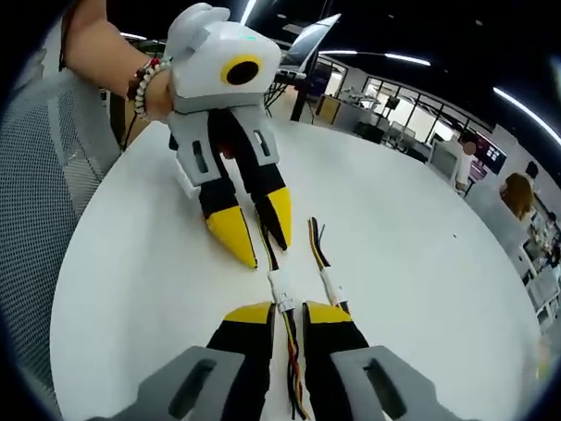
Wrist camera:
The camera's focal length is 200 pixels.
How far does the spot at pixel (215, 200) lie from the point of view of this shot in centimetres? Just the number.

13.1

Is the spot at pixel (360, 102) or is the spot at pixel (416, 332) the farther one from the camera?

spot at pixel (360, 102)

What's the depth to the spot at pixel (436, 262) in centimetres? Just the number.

21.0

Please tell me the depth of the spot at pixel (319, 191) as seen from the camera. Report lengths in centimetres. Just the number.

26.4

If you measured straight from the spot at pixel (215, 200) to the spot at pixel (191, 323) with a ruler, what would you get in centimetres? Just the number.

8.5

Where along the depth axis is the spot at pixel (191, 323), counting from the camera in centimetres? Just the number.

9.9

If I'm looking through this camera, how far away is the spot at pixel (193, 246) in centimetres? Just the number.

14.6

